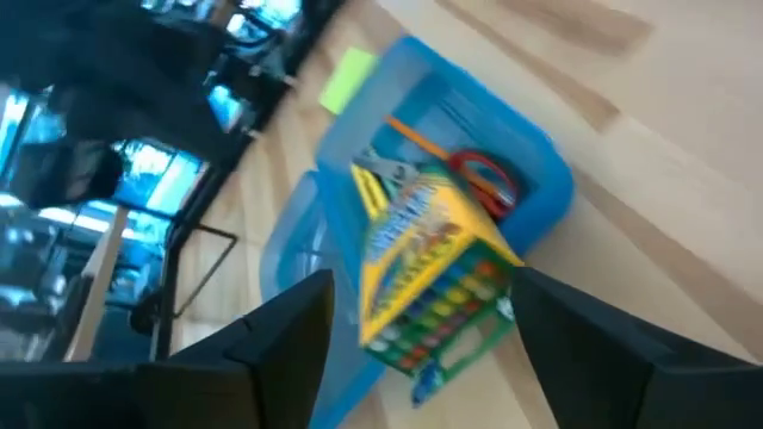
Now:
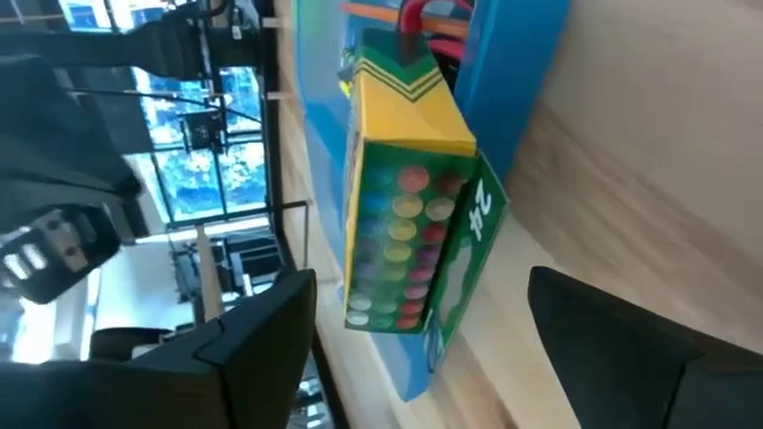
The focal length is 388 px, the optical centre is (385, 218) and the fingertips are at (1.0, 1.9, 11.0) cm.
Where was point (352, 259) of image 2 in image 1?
[409, 300]
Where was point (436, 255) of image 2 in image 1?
[462, 321]
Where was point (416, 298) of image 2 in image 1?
[428, 346]
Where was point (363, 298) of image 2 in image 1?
[394, 330]
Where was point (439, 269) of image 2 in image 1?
[457, 331]
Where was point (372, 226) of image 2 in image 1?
[441, 284]
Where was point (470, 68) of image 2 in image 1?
[508, 223]
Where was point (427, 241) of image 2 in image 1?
[465, 309]
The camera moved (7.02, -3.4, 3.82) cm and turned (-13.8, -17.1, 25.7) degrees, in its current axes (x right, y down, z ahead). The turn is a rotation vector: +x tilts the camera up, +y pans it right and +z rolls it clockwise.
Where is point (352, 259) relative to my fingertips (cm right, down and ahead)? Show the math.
Match in image 1: (409, 300)
Lens distortion: small
With the camera's turn undone = (409, 300) rotated by (13.8, 17.1, -25.7) degrees = (541, 164)
Disparity in x = 541 - 352 = 189 px
Pixels from centre = 541 - 385 = 156 px
Depth = (focal length * move right - pixels from centre * move ahead) / disparity = (388 * 7.02 - 156 * 3.82) / 189 = (2723.76 - 595.92) / 189 = 2127.84 / 189 = 11.3 cm
Right of the camera = (x - centre x) * depth / focal length = (352 - 385) * 11.3 / 388 = -1.0 cm
Down from the camera = (y - centre y) * depth / focal length = (259 - 218) * 11.3 / 388 = 1.2 cm
Offset = (right, down, depth) - fingertips = (-1.0, 1.2, 11.3) - (1.0, 1.9, 11.0) = (-2.0, -0.7, 0.3) cm
Between the fingers? yes
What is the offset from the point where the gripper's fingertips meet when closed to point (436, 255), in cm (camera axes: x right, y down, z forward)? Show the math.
Match in image 1: (462, 321)
Lens distortion: small
With the camera's turn undone = (462, 321) rotated by (13.8, 17.1, -25.7) degrees = (608, 159)
Disparity in x = 608 - 436 = 172 px
Pixels from centre = 608 - 385 = 223 px
Depth = (focal length * move right - pixels from centre * move ahead) / disparity = (388 * 7.02 - 223 * 3.82) / 172 = (2723.76 - 851.86) / 172 = 1871.9 / 172 = 10.9 cm
Right of the camera = (x - centre x) * depth / focal length = (436 - 385) * 10.9 / 388 = 1.4 cm
Down from the camera = (y - centre y) * depth / focal length = (255 - 218) * 10.9 / 388 = 1.0 cm
Offset = (right, down, depth) - fingertips = (1.4, 1.0, 10.9) - (1.0, 1.9, 11.0) = (0.4, -0.9, -0.1) cm
Between the fingers? yes
